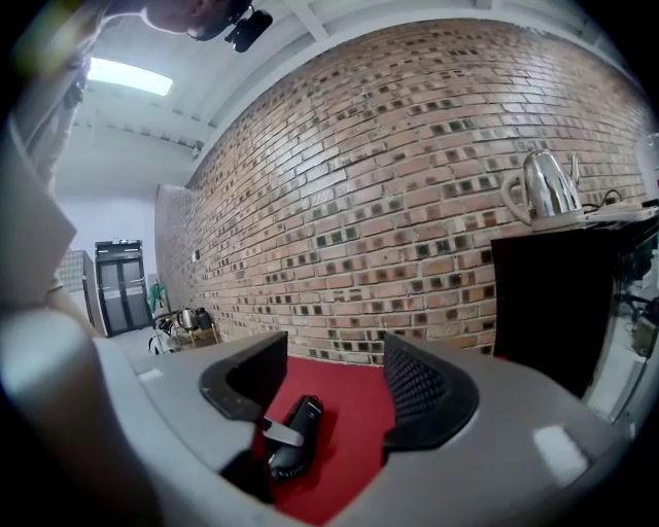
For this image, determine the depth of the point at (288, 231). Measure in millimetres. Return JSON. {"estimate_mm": 727}
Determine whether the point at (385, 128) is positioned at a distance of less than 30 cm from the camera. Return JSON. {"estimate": false}
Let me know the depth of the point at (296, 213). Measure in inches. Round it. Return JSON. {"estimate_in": 28}
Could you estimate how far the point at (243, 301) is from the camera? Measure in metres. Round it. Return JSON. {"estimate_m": 0.97}
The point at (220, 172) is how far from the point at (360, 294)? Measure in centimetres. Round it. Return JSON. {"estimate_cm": 142}
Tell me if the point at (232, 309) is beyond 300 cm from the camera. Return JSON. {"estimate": false}
